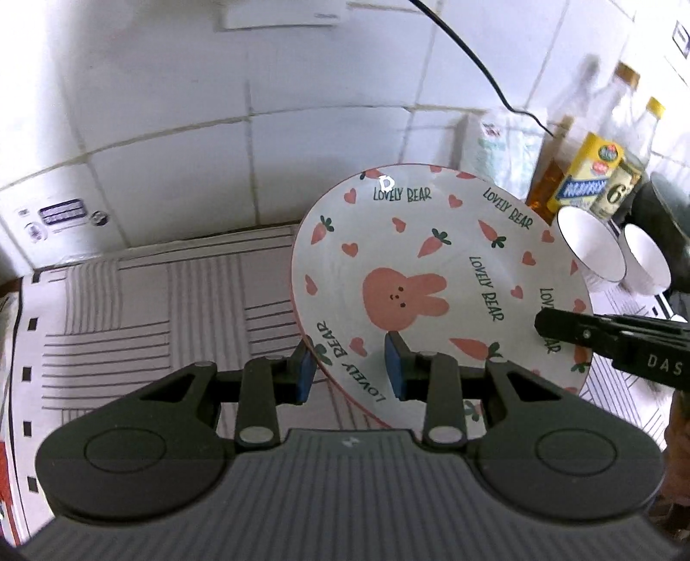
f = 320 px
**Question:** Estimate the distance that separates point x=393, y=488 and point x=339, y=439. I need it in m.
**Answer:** I'd say 0.02m.

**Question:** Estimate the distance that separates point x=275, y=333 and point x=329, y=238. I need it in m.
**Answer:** I'd say 0.13m.

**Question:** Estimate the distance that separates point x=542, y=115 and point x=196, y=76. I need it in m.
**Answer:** I'd say 0.36m.

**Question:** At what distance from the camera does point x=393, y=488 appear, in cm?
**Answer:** Somewhere near 5cm.

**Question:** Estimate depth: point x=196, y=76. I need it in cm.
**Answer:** Its depth is about 19cm.

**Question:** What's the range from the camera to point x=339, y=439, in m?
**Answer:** Close to 0.06m.

